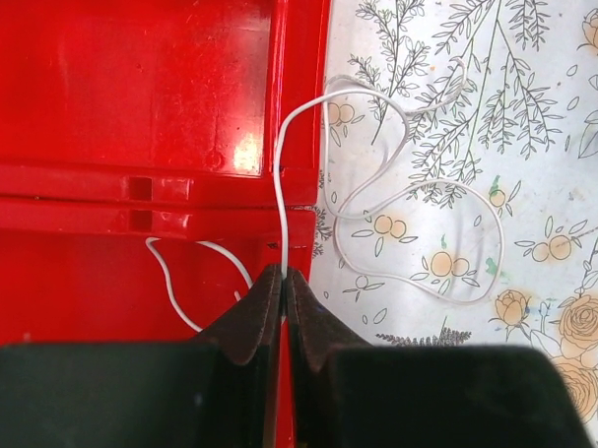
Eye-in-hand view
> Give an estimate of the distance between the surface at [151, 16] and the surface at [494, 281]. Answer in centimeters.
21.5 centimeters
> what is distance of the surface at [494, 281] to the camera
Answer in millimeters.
200 millimeters
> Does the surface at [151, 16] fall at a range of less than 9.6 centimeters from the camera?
No
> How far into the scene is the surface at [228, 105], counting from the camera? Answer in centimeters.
18.8 centimeters
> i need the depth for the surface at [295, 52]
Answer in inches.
5.7 inches
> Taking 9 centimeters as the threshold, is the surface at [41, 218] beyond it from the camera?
Yes
